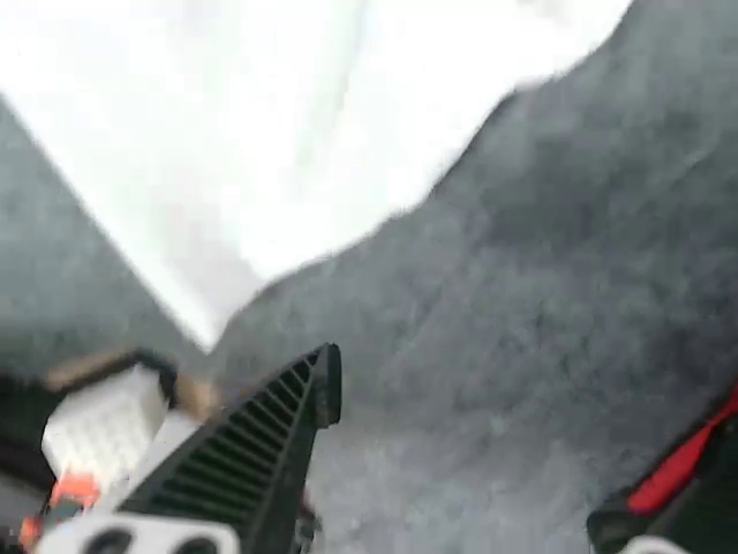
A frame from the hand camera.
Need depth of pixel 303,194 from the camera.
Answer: 15.9 cm
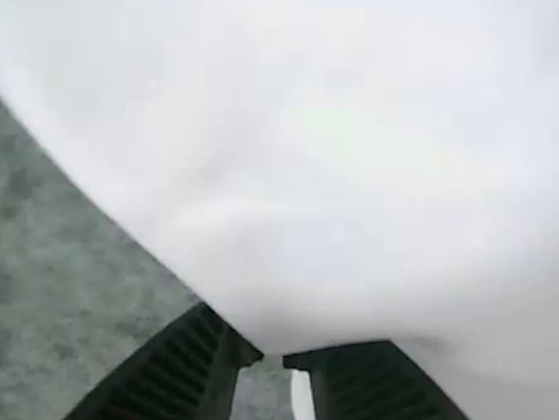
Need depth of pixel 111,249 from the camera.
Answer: 13.2 cm
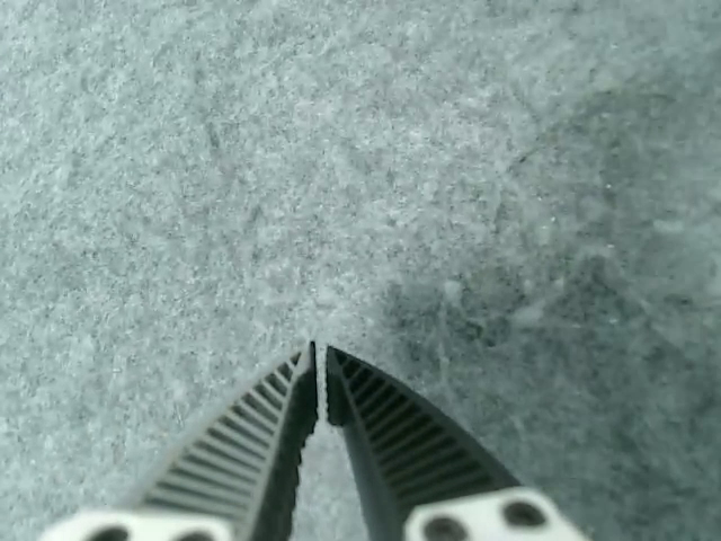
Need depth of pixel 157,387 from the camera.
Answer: 17.0 cm
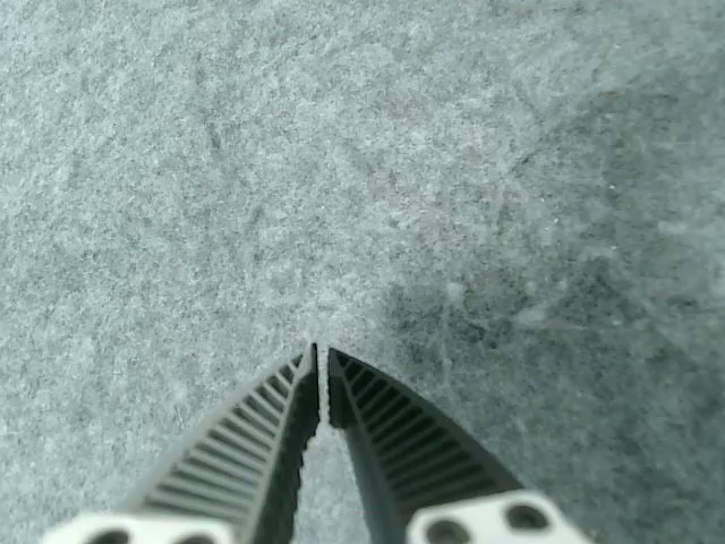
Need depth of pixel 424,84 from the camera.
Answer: 16.0 cm
